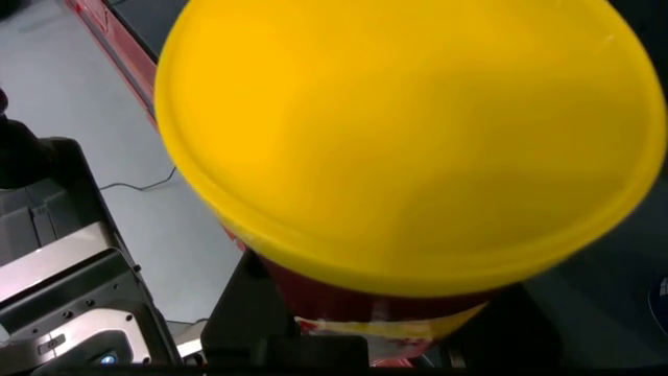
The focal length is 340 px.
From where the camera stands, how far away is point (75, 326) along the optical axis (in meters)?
0.404

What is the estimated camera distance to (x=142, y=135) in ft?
5.109

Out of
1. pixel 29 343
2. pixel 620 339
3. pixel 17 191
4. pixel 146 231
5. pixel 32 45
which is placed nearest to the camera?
pixel 620 339

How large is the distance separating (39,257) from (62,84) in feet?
5.903

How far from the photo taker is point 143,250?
1.297 meters

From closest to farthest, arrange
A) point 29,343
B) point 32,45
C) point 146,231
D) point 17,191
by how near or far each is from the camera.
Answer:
1. point 29,343
2. point 17,191
3. point 146,231
4. point 32,45

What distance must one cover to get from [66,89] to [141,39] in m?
1.682

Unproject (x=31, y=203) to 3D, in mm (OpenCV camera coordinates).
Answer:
(-419, 19, 482)

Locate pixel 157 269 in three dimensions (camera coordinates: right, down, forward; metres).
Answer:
(-0.633, 0.295, 1.251)

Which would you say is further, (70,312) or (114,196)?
(114,196)

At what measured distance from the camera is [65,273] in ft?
1.399

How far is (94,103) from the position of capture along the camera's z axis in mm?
1683

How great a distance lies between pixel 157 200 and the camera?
4.571 feet

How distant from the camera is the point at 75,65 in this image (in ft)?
6.036

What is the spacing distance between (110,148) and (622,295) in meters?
1.785

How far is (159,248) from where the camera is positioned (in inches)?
50.87

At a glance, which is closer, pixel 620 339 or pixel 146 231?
pixel 620 339

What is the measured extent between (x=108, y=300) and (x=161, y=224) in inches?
38.80

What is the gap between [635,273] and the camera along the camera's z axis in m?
0.267

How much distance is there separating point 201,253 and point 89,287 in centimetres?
84.2

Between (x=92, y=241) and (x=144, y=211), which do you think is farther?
(x=144, y=211)

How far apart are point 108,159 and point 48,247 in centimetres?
125.6

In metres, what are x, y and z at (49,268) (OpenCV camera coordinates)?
(-0.350, 0.099, 0.428)
